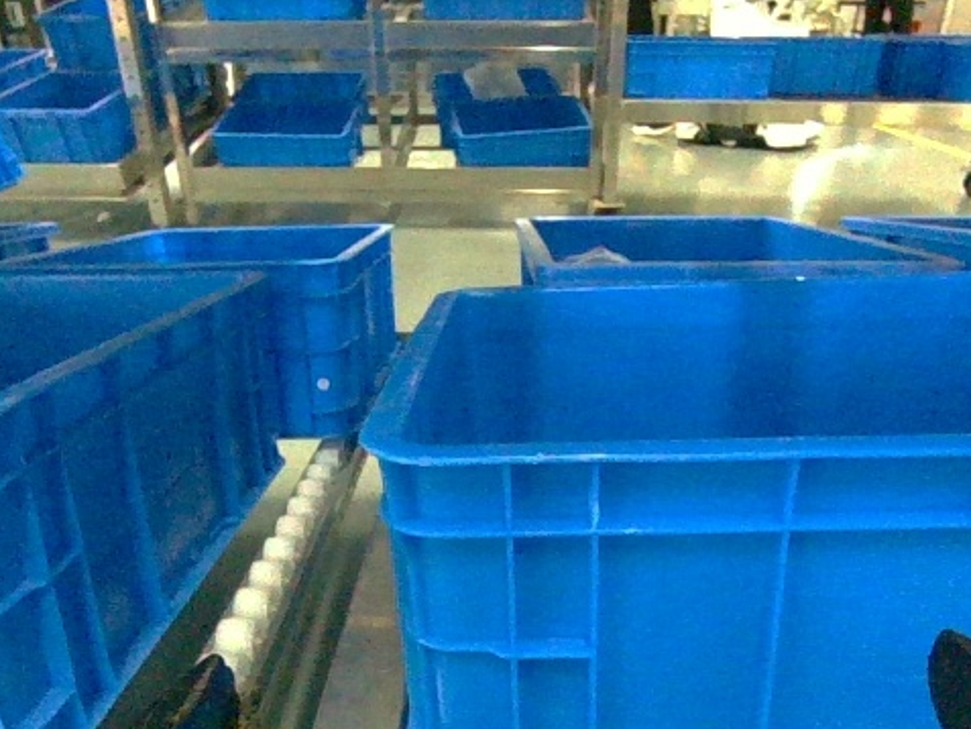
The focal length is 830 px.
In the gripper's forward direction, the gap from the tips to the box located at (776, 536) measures 154 mm.
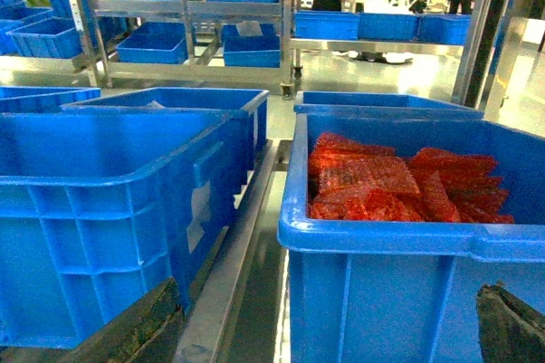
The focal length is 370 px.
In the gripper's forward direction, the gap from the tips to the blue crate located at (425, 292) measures 102 mm.
